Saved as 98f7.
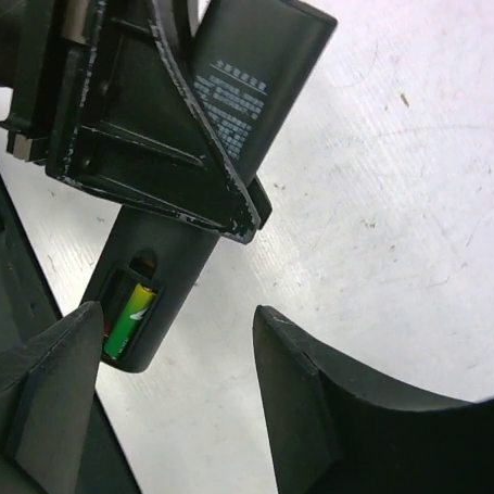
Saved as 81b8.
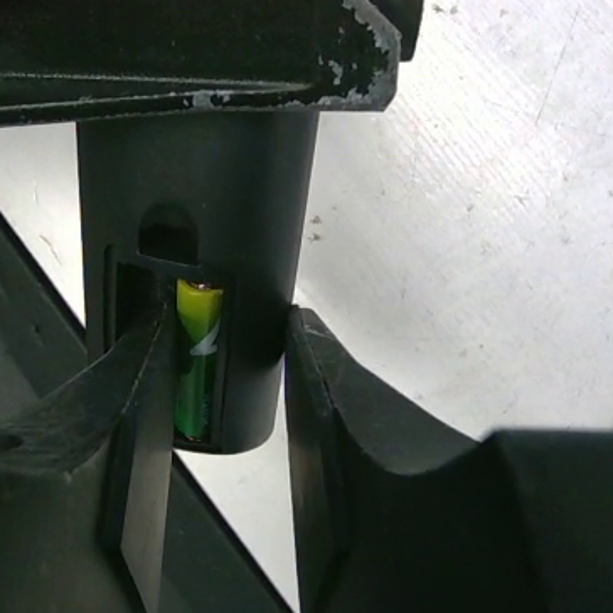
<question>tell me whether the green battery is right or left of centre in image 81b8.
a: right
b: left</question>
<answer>b</answer>
